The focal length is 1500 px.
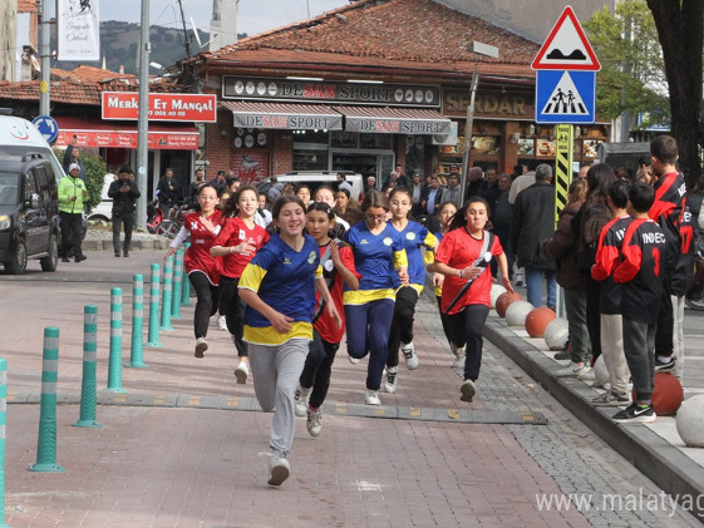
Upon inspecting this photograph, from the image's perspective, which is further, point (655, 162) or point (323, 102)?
point (323, 102)

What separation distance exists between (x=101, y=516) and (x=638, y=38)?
4101 cm

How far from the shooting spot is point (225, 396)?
1199 cm

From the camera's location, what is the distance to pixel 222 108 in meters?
45.0

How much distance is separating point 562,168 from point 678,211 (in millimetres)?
4917

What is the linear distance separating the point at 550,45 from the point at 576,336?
3.71 m

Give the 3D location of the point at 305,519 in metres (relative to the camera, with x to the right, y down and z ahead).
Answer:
(-0.23, 1.28, 7.53)

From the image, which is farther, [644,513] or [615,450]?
[615,450]

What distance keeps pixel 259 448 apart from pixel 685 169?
48.9 feet

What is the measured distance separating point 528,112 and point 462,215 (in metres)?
36.3

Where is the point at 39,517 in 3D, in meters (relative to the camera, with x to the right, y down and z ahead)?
(-1.51, 1.23, 7.25)

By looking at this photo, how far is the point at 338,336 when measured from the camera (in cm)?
1038

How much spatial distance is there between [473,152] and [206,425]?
3782 centimetres

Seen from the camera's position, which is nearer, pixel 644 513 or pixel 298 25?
pixel 644 513

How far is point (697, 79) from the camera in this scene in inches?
907

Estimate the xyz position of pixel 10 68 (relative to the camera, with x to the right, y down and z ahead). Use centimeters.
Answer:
(-1338, -767, 5866)

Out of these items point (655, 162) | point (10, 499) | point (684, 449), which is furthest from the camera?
point (655, 162)

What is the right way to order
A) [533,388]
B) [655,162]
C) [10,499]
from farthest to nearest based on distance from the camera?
[533,388]
[655,162]
[10,499]

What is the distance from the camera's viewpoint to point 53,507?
295 inches

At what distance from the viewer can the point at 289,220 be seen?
28.9ft

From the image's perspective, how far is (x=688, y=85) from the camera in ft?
75.1

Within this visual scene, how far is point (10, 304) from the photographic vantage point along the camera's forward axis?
784 inches

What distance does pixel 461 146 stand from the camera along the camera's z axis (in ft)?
157
